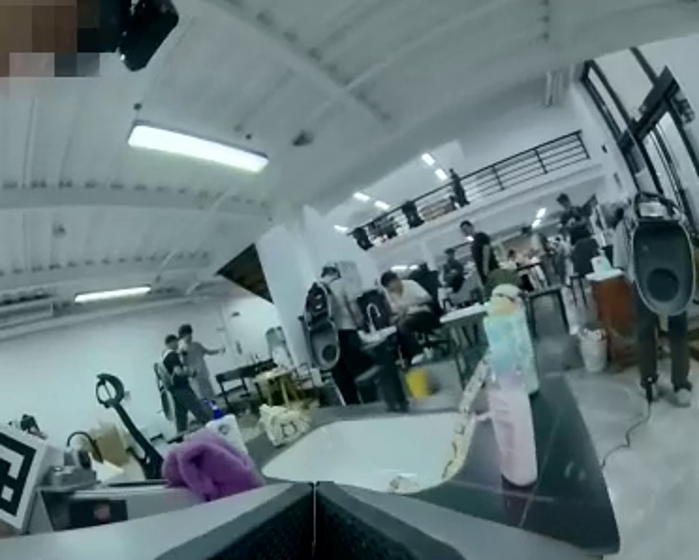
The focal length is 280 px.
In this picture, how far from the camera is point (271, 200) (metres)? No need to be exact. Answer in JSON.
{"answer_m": 3.94}
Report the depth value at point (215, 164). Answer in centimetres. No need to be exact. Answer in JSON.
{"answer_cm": 272}
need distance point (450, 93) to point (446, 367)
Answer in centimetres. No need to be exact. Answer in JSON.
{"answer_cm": 292}
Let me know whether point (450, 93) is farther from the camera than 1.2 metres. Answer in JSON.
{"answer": true}
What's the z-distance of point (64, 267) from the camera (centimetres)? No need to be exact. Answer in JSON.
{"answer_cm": 273}
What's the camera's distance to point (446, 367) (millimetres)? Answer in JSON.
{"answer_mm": 2954}
